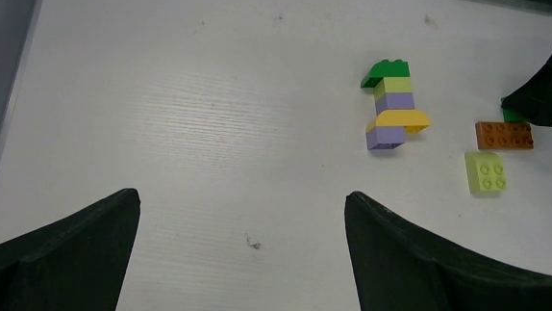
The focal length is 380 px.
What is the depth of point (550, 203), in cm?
42.9
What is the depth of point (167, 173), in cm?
40.7
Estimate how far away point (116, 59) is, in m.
0.433
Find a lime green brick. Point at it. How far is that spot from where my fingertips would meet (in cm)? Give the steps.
Where the fingertips would meet: pixel (239, 197), depth ≈ 14.9 cm
Lime green brick: pixel (484, 166), depth ≈ 41.5 cm
Forward = object depth - fingertip depth = 41.5 - 14.9 = 26.6 cm
Right of the fingertips ≈ 26.4 cm
Down from the fingertips ≈ -0.4 cm
Distance = √(forward² + right² + down²) = √(26.6² + 26.4² + (-0.4)²) = 37.5 cm
